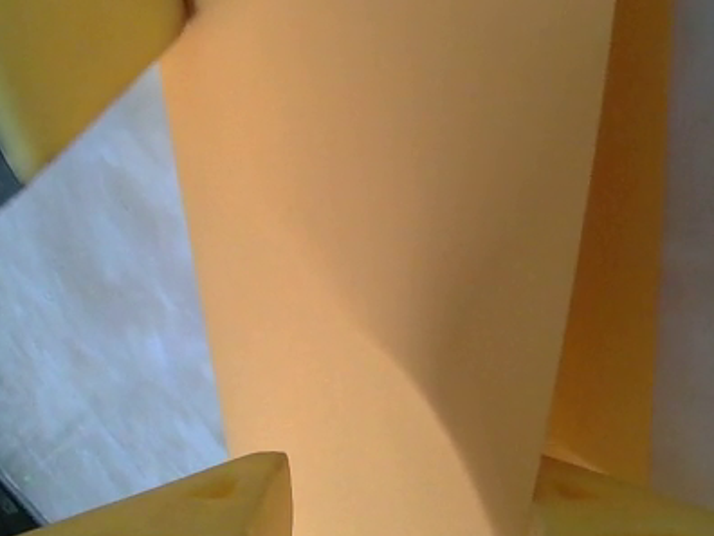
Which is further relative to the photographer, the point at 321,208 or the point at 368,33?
the point at 321,208

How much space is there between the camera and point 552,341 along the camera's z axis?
0.310ft

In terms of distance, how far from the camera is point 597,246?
0.084m

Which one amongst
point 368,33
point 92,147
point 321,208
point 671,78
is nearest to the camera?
point 671,78

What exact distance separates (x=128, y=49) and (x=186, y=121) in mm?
26

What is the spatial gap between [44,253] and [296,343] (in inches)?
4.85

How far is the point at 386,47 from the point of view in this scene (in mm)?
94

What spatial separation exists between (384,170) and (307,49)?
0.022m

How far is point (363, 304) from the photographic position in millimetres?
120

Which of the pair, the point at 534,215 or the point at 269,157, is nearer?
the point at 534,215

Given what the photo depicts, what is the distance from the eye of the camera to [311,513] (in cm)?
16.6

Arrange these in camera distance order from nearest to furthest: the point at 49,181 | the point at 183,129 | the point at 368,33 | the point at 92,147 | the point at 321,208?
1. the point at 368,33
2. the point at 321,208
3. the point at 183,129
4. the point at 92,147
5. the point at 49,181

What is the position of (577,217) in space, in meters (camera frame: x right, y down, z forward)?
(0.027, -0.006, 0.084)

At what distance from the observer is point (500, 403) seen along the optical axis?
10.6 cm

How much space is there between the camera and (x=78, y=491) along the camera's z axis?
1.055ft

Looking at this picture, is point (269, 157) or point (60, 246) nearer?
point (269, 157)

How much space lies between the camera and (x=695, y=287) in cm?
7.7

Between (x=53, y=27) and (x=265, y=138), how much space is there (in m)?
0.036

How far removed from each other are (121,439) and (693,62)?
22.6 centimetres

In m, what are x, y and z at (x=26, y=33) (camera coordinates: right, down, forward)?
(-0.046, -0.033, 0.099)

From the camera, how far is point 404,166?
10.0 centimetres

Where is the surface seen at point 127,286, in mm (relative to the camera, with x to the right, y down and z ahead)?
(-60, 5, 190)

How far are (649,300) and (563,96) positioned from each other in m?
0.026
